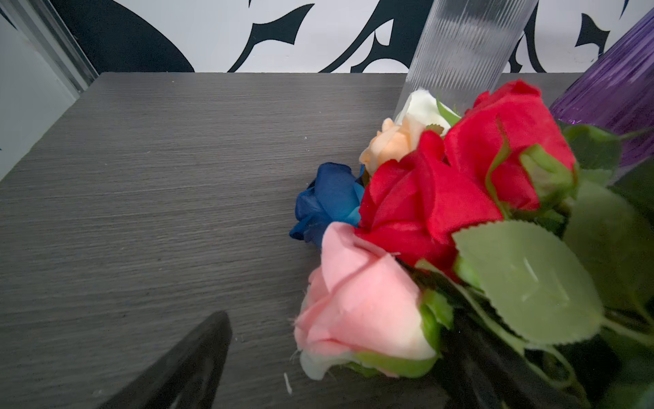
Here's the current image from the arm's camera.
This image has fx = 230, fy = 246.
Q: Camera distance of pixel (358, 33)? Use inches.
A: 15.0 in
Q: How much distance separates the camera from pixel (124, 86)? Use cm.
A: 31.1 cm
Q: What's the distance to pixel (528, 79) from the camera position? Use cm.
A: 43.5 cm
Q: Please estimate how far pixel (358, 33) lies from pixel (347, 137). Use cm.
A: 21.5 cm
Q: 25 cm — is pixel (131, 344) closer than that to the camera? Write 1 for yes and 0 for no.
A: 1
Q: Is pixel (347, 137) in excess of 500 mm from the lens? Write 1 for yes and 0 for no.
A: 0
